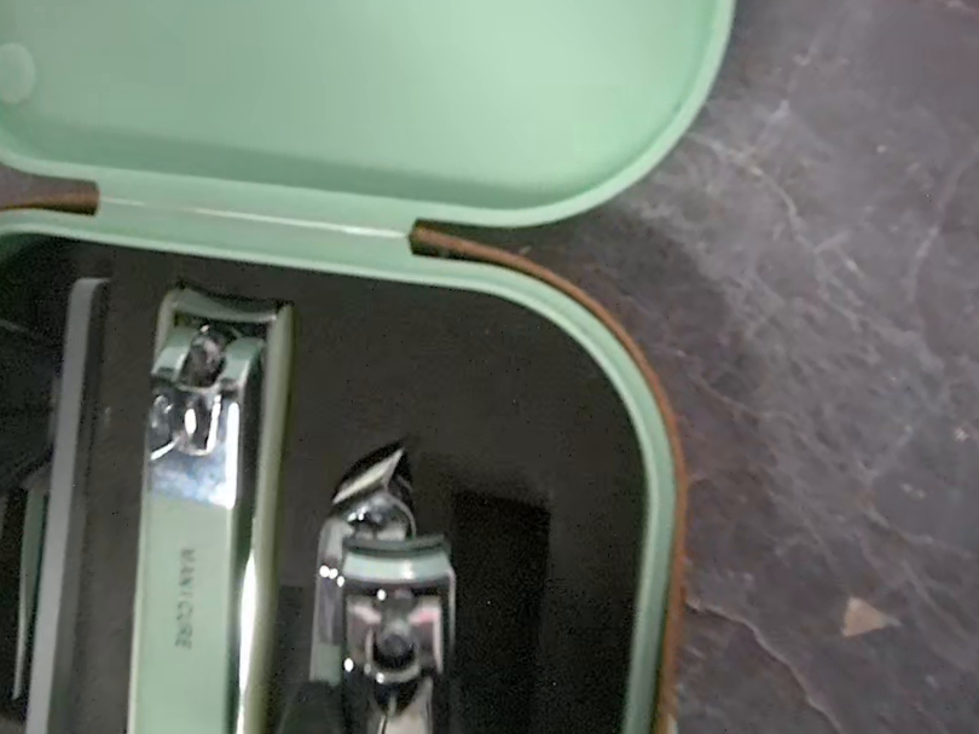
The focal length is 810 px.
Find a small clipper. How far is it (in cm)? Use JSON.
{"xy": [214, 415], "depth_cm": 10.6}
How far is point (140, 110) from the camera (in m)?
0.119
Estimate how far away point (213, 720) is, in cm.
11.1
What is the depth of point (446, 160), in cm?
11.0
